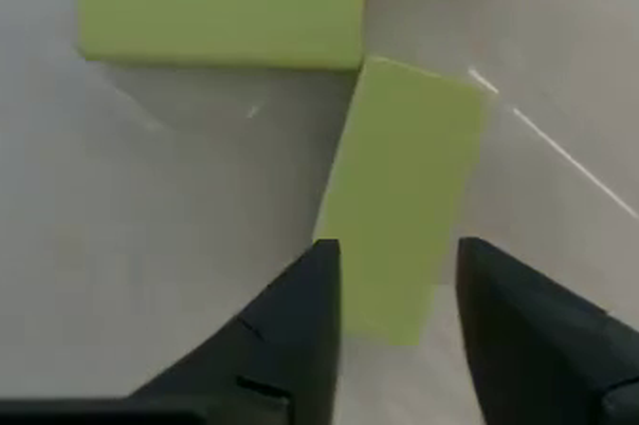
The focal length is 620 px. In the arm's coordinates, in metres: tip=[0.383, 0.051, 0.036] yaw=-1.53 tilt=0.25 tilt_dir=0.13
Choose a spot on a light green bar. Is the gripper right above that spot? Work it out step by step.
Light green bar: at (404, 190)
Spot straight below the gripper: (405, 243)
Gap right in the image ~ -0.001 m
Gap up in the image ~ 0.012 m
Image right, in the arm's axes = (cos(yaw), sin(yaw)) = (cos(-1.53), sin(-1.53)) = (0.041, -0.999)
Image up, in the arm's axes = (-sin(yaw), cos(yaw)) = (0.999, 0.041)
Move = gap right * image right + gap up * image up = -0.001 * (0.041, -0.999) + 0.012 * (0.999, 0.041) = (0.012, 0.001) m
New position = tip + move = (0.383, 0.051) + (0.012, 0.001) = (0.395, 0.052) m
Distance to move = sqrt(0.012**2 + 0.001**2) = 0.012 m
Lined up (within 0.02 m)? 0.012 < 0.02, so yes
